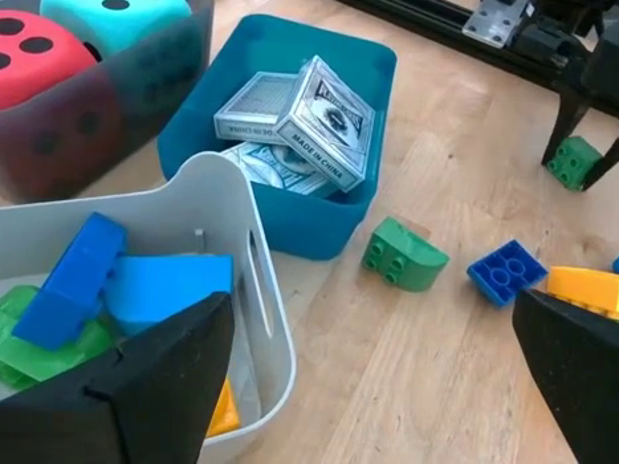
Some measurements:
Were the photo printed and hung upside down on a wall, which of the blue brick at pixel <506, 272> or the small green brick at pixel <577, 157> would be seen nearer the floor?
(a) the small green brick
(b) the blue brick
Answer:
a
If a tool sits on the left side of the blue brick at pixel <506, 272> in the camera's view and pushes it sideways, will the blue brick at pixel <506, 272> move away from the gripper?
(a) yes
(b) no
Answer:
a
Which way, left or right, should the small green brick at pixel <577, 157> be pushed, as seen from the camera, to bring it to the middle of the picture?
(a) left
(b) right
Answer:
a
